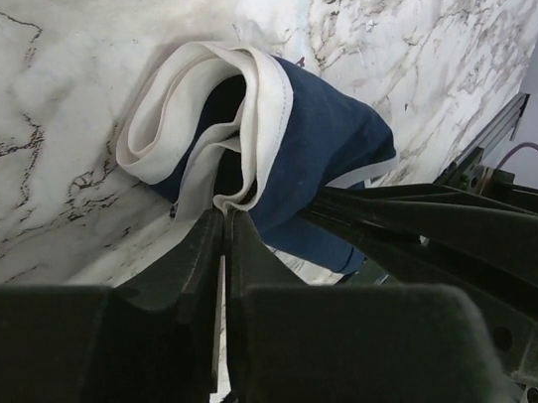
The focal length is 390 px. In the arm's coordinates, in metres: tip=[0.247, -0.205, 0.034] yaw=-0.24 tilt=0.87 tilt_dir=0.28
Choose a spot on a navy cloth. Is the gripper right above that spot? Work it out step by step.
Navy cloth: at (336, 135)
Spot straight below the gripper: (189, 197)
Offset right in the image ≈ 0.064 m
Offset up in the image ≈ 0.017 m
Image right, in the arm's axes = (cos(yaw), sin(yaw)) = (cos(-0.24), sin(-0.24)) = (0.971, -0.238)
Image up, in the arm's axes = (-sin(yaw), cos(yaw)) = (0.238, 0.971)
Move = offset right · image right + offset up · image up = 0.064 · (0.971, -0.238) + 0.017 · (0.238, 0.971) = (0.066, 0.001) m
New position = tip + move = (0.247, -0.205) + (0.066, 0.001) = (0.313, -0.204) m
Length of the move = √(0.066² + 0.001²) = 0.066 m
Lined up (within 0.02 m)? 0.066 ≥ 0.02, so no
